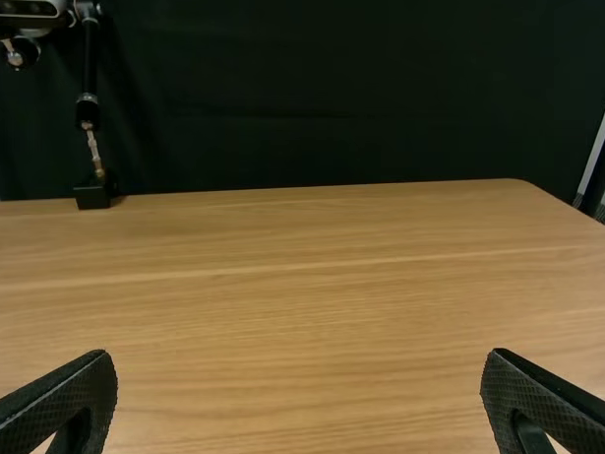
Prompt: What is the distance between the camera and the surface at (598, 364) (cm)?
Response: 30.7 centimetres

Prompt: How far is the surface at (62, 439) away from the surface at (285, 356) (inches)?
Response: 9.5 inches

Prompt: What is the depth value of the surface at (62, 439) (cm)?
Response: 8.1 centimetres

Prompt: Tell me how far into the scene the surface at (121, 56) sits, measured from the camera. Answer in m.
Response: 0.622 metres

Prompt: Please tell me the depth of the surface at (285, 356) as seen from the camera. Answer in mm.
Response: 312 millimetres

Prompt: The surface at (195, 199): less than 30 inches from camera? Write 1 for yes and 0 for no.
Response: 1

